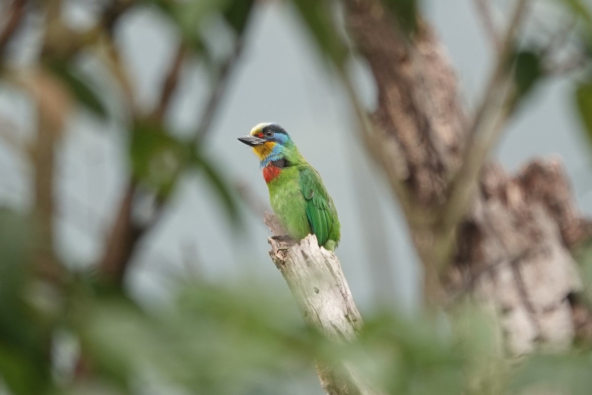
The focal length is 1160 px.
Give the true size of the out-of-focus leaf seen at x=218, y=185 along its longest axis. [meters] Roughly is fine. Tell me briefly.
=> Roughly 0.1 m at its longest.
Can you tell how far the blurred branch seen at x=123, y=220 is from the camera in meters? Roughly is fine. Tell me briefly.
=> Roughly 1.4 m from the viewpoint.
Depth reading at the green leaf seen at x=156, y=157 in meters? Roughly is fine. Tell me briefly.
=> 1.3 m, roughly.
